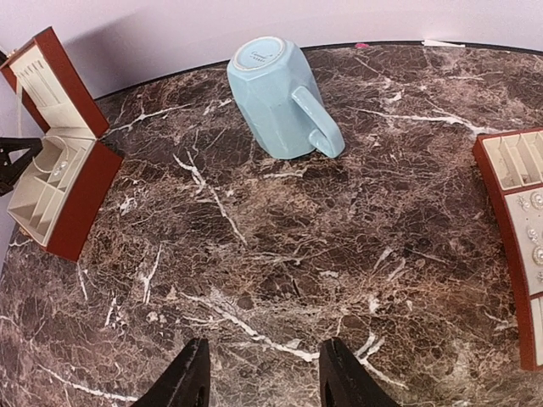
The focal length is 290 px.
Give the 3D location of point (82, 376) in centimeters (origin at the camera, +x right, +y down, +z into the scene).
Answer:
(-23.5, 22.4, 28.2)

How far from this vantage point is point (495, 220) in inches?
8.06

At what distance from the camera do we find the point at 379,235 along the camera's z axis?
241 mm

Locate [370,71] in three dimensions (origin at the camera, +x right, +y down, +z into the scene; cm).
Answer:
(13.1, -16.3, 31.7)

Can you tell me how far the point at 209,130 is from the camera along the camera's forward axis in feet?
1.197

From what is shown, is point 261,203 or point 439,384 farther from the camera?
point 261,203

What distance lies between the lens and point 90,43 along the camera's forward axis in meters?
0.418

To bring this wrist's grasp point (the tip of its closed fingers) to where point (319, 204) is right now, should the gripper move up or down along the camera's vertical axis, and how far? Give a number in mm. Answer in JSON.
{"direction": "up", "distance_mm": 51}

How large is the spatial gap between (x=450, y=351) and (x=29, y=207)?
66.8cm

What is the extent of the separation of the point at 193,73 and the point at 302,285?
14.84 inches

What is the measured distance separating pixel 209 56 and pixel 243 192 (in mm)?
276

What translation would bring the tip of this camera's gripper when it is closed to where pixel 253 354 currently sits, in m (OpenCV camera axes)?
(-0.010, 0.082, 0.142)

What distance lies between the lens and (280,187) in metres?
0.294

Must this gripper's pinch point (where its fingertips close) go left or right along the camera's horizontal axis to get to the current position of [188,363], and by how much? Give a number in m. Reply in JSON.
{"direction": "left", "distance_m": 0.023}

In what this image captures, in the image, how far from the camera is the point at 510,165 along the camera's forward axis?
0.644 feet

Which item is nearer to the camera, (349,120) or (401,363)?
(401,363)

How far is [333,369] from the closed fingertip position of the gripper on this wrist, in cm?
2.6

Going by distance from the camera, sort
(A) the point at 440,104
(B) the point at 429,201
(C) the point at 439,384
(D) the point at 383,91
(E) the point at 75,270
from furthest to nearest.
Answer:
(E) the point at 75,270, (D) the point at 383,91, (A) the point at 440,104, (B) the point at 429,201, (C) the point at 439,384

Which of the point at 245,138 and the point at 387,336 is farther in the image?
the point at 245,138

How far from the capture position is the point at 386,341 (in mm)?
203

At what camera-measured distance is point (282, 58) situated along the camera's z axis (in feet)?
0.699

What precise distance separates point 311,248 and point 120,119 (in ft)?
1.351

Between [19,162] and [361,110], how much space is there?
451mm

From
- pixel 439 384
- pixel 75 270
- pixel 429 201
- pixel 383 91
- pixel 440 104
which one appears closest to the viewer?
pixel 439 384

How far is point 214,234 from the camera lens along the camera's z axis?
299 millimetres

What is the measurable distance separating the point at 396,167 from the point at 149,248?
283 mm

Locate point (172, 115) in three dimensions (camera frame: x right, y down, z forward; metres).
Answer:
(-0.136, -0.132, 0.407)
